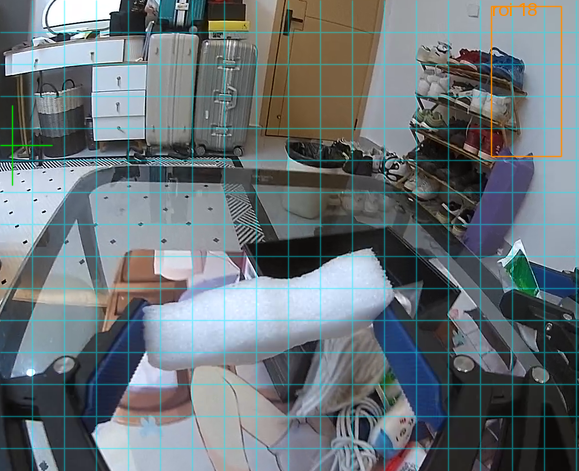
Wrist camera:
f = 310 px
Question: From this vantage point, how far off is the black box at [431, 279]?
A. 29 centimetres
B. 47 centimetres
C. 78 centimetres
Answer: A

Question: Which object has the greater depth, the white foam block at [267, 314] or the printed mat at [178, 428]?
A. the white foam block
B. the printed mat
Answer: B

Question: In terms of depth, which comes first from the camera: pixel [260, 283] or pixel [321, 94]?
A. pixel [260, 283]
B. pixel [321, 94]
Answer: A

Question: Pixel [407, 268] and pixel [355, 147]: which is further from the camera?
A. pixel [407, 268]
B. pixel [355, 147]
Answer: B

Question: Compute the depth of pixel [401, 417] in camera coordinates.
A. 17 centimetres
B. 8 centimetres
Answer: A

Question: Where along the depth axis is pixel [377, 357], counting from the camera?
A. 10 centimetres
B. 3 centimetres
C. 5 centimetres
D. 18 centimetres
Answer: D

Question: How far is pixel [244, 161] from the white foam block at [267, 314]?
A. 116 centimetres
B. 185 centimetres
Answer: B

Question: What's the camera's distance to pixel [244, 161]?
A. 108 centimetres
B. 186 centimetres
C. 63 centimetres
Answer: B

